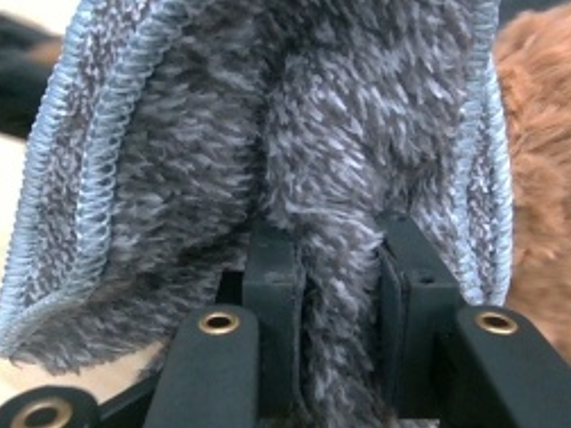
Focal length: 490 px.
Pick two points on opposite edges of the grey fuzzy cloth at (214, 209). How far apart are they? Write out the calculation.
Real size ≈ 9.6 cm
Opposite edges: (20, 208), (511, 212)
Size in pixels = √((511 − 20)² + (212 − 208)²) = 491 px
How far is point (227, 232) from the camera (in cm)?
9.3
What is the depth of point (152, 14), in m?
0.073
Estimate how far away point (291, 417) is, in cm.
8.6
